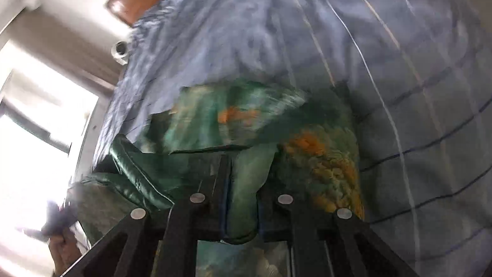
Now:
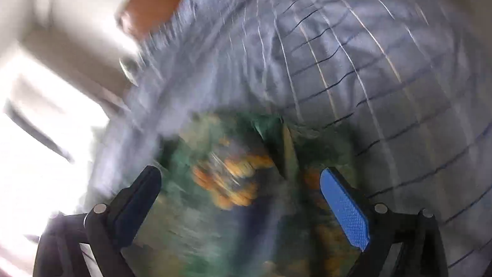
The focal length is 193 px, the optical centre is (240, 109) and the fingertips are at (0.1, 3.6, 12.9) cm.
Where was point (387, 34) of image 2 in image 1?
[385, 4]
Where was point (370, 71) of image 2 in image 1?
[367, 38]
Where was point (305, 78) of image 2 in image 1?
[298, 45]
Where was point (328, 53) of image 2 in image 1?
[322, 21]
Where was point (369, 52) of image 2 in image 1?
[366, 20]
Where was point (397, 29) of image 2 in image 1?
out of view
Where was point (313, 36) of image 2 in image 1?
[307, 7]
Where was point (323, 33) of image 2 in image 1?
[318, 3]
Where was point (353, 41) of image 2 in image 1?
[349, 10]
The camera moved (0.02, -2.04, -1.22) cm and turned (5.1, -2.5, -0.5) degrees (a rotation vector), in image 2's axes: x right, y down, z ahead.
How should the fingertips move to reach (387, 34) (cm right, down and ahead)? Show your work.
In image 1: (385, 4)
Lens distortion: too large to triangulate
Depth ~ 18.0 cm
Right of the camera ~ 18.7 cm
Down from the camera ~ -9.6 cm
Offset = (right, down, depth) - fingertips = (18.7, -9.6, 18.0) - (0.1, 3.6, 12.9) = (18.6, -13.2, 5.1) cm
Would the fingertips close on that exact spot? no
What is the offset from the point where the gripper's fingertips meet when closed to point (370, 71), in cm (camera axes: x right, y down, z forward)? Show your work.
In image 1: (367, 38)
Lens distortion: too large to triangulate
Depth ~ 18.7 cm
Right of the camera ~ 15.2 cm
Down from the camera ~ -4.4 cm
Offset = (right, down, depth) - fingertips = (15.2, -4.4, 18.7) - (0.1, 3.6, 12.9) = (15.1, -8.0, 5.8) cm
Would the fingertips close on that exact spot? no
